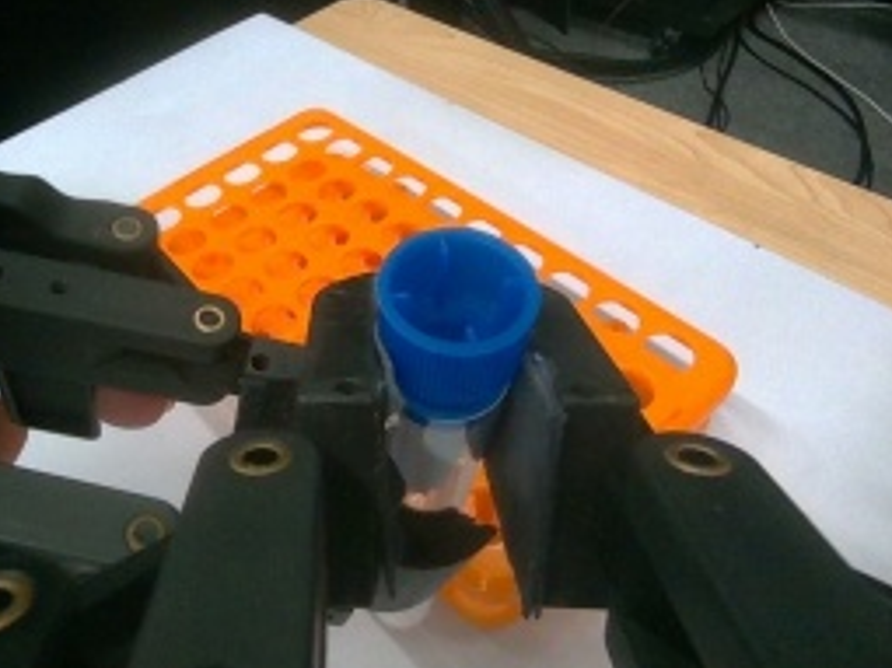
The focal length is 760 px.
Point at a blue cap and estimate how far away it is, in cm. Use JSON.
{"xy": [456, 281], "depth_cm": 7.4}
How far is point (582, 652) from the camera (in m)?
0.244
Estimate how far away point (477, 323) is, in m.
0.076
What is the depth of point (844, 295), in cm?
33.1
